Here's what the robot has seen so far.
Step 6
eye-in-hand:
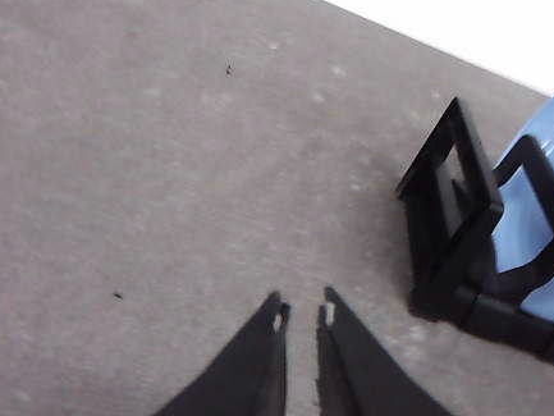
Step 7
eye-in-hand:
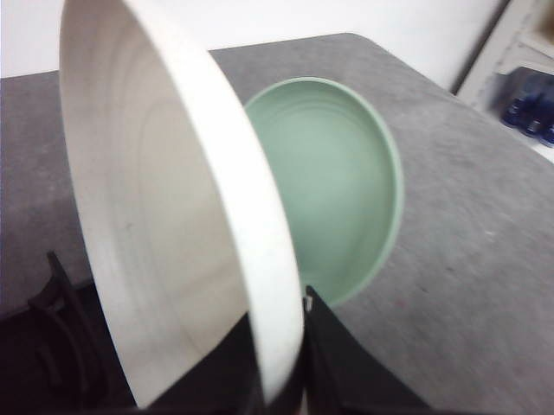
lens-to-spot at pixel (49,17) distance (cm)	51.6
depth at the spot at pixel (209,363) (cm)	8.2
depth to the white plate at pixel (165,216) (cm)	18.7
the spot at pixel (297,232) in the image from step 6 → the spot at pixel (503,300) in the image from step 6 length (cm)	11.9
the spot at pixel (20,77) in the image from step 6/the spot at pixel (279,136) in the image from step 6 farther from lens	spot at pixel (279,136) in the image from step 6
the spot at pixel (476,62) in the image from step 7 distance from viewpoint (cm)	134.1
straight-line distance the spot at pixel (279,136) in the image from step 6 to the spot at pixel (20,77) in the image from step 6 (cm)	16.8
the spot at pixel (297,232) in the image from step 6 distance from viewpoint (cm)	33.5
